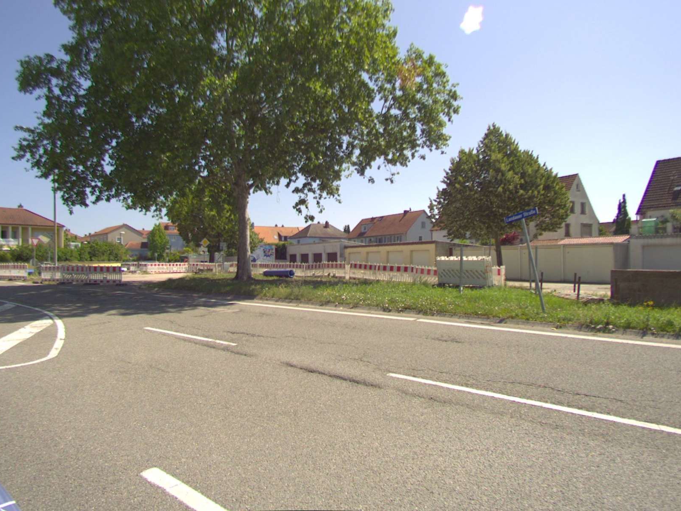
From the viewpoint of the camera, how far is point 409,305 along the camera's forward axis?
1074cm

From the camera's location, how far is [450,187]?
897 inches

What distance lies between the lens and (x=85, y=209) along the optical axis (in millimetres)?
20134

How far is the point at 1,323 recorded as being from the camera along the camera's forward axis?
9666 millimetres

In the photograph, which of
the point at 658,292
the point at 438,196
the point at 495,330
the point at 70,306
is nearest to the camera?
the point at 495,330

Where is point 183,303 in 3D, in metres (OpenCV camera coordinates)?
(-5.08, 1.51, 13.39)

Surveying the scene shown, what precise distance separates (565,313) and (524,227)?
55.3 feet

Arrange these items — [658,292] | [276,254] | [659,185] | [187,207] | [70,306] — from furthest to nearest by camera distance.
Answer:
[276,254] > [659,185] > [187,207] > [70,306] > [658,292]

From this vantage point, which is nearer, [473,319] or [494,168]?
[473,319]

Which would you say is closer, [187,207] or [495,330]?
[495,330]

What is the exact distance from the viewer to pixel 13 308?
12.6m

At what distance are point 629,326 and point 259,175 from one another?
15633 millimetres

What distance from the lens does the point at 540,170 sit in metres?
21.4

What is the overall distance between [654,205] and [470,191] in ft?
103

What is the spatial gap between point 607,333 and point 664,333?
33.2 inches

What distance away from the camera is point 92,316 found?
1067cm

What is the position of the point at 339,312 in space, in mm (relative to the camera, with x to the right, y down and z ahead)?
(-54, 1394, 10681)

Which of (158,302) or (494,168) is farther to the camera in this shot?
(494,168)

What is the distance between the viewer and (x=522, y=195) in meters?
21.2

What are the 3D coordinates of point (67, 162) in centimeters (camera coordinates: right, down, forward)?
(-1170, -385, 1737)

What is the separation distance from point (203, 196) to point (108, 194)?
8.27 metres

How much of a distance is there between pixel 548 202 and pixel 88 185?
23.3 meters

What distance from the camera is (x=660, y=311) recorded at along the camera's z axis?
28.8 ft
